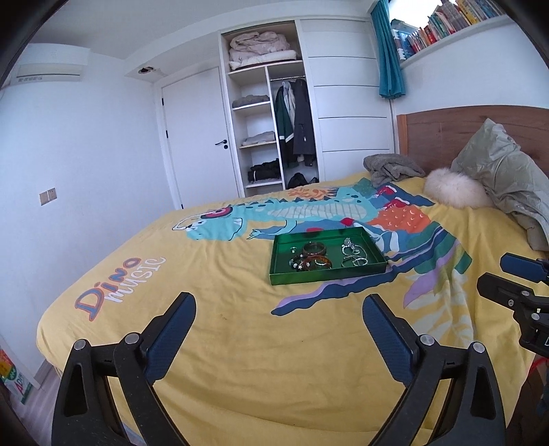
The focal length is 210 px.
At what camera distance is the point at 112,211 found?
5.056 feet

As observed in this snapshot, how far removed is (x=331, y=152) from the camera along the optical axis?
1694 mm

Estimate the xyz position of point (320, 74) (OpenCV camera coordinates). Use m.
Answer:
(0.355, -1.359, 1.399)

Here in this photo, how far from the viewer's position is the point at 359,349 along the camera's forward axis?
0.313m

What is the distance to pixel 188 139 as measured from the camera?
2.251 metres

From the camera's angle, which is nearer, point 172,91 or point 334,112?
point 334,112

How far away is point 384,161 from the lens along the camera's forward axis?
987mm

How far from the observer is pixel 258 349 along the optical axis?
352 millimetres

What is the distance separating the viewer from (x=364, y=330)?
1.144ft

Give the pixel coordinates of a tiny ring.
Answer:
[293, 249]

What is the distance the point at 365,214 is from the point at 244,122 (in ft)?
5.973

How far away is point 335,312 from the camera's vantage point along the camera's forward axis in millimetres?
407

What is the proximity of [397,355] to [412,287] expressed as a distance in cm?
43.6

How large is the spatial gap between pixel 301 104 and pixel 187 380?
76.91 inches

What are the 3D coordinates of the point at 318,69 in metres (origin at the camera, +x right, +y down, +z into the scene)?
(0.332, -1.399, 1.381)

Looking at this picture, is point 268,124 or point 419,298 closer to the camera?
point 419,298

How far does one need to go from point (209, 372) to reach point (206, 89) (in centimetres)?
268.1

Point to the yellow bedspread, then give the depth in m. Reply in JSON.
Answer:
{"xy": [240, 343], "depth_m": 0.368}

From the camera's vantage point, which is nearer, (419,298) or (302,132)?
(419,298)
